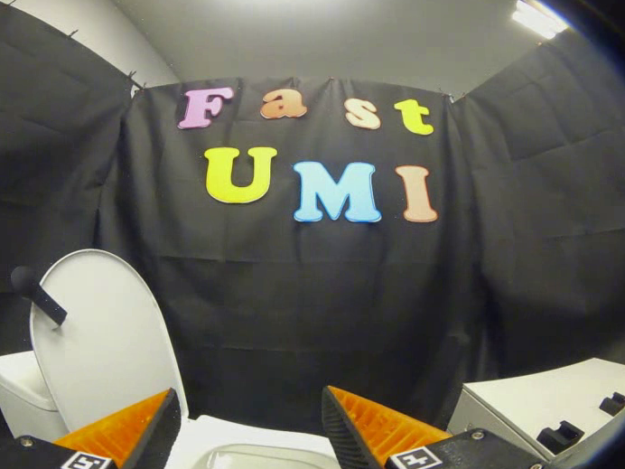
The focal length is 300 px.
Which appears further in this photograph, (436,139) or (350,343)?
(436,139)

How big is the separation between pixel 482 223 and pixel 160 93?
1.704 meters

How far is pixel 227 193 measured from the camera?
3.851ft

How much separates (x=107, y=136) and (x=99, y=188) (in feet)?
1.008

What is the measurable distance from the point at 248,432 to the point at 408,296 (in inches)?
34.88

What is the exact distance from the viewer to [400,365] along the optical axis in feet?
3.665

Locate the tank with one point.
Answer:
[23, 392]

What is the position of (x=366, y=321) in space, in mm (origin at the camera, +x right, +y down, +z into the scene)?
(227, 388, 1132)

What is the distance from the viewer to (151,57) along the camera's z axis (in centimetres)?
151.3

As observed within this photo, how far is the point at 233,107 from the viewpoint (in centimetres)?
127.9

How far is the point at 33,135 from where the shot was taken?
698mm

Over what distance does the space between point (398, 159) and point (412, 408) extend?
1.291 meters

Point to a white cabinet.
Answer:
(554, 401)

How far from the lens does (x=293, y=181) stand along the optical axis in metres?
1.215

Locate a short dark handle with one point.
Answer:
[40, 295]

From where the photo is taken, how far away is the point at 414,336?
114.2 cm

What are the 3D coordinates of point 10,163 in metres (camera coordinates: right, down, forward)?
(-1.034, -0.358, 0.612)

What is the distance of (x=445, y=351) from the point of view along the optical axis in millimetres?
1126

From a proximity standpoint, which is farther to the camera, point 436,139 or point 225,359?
point 436,139

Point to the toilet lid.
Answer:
(104, 338)

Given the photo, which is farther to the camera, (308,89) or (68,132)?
(308,89)
